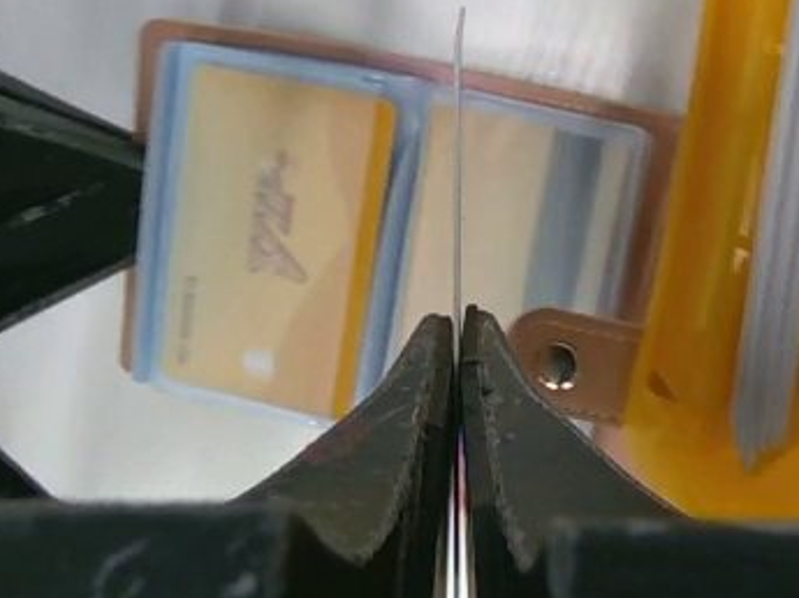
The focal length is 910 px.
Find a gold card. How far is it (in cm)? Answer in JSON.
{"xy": [281, 188], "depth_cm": 22.5}
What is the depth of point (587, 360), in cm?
17.5
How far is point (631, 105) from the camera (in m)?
0.197
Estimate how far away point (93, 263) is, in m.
0.236
